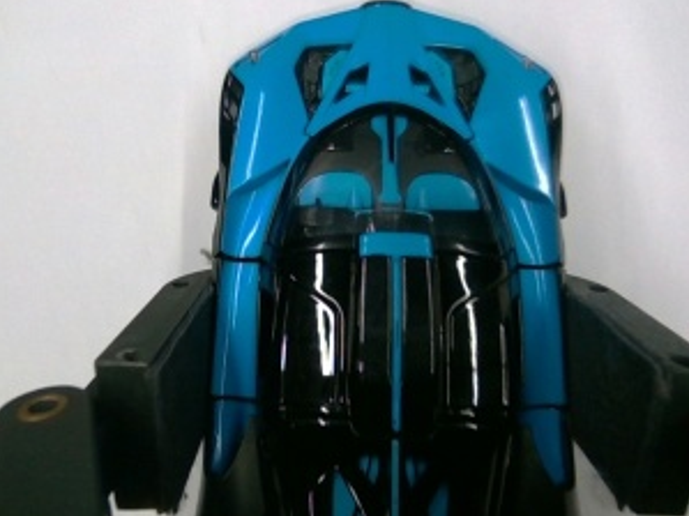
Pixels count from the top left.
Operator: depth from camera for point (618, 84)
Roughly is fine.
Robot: About 0.13 m
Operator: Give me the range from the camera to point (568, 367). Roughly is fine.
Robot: About 0.08 m
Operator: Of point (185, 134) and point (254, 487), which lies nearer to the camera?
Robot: Point (254, 487)
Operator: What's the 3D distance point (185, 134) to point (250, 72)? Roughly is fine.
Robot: About 0.04 m
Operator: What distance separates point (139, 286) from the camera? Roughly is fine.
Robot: About 0.11 m
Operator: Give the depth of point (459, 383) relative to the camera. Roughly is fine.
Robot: About 0.08 m
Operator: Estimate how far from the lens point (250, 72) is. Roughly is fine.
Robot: About 0.09 m
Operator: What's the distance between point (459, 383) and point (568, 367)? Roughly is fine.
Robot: About 0.02 m
